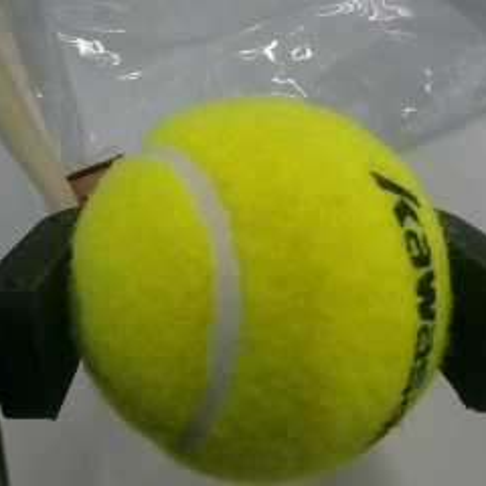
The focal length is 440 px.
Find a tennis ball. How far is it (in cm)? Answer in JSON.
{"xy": [260, 258], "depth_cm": 4.9}
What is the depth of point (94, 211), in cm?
6.3
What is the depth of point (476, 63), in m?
0.201
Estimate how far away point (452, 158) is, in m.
0.179
